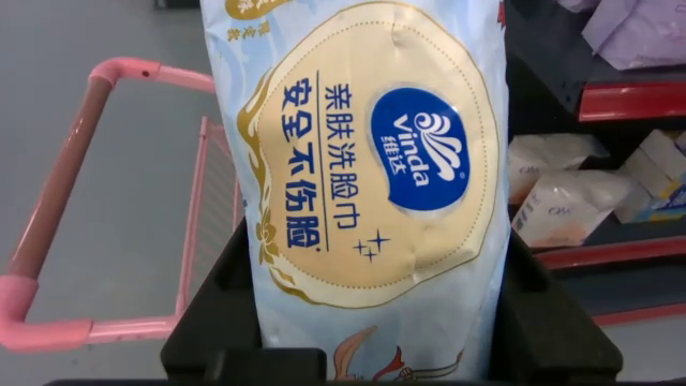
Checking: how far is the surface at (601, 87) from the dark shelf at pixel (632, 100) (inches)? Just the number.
1.7
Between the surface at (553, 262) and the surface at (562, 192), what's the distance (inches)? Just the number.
7.2
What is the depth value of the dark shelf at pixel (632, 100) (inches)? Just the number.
15.8
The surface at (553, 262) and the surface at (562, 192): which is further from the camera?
surface at (553, 262)
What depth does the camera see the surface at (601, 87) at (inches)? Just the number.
15.5
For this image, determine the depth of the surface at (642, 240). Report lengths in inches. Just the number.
30.0
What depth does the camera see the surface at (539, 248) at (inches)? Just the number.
28.5
